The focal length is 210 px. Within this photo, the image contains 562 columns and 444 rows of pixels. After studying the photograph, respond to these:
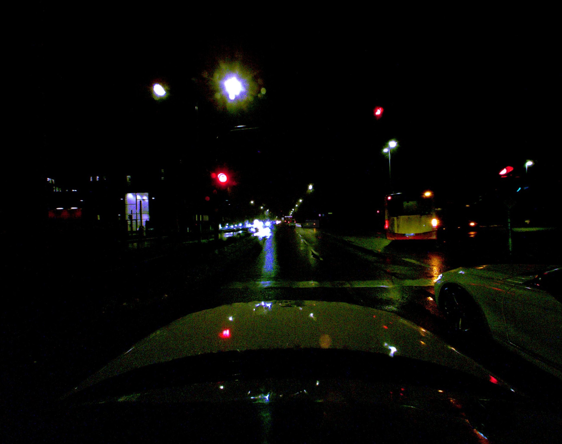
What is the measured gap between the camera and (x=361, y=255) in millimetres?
9278

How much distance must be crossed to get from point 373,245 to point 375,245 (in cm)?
45

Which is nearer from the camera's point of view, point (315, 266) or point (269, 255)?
point (315, 266)

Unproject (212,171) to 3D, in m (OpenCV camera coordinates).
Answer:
(-3.09, -2.07, 9.00)

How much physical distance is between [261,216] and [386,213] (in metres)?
31.8

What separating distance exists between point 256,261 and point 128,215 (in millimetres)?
26839

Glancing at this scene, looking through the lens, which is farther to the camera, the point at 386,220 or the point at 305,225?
the point at 305,225

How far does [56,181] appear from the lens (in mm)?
2802

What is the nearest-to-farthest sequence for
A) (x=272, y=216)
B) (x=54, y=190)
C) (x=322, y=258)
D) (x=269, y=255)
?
(x=54, y=190) → (x=322, y=258) → (x=269, y=255) → (x=272, y=216)

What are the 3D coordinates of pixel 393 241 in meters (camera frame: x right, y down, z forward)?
(7.30, 1.40, 14.08)

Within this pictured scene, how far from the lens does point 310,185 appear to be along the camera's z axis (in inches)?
2102

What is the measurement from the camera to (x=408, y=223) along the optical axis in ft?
38.3

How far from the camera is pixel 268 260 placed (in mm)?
8480

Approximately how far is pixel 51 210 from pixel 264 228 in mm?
46863

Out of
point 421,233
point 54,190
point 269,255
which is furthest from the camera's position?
point 421,233

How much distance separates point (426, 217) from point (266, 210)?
33.1 metres

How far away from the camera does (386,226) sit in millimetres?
12330

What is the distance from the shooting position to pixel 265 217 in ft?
139

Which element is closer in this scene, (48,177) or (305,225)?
(48,177)

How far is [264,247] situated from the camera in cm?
1260

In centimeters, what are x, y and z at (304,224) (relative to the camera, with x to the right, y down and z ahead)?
(431, 84, 4650)

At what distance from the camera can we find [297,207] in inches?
3024

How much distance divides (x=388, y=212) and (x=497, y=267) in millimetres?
10231
